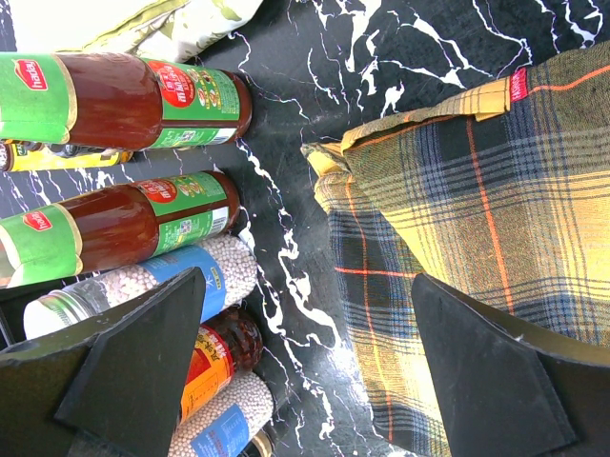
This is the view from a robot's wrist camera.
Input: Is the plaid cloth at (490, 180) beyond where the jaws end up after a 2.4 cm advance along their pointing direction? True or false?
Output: true
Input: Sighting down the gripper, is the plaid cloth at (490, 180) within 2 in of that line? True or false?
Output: false
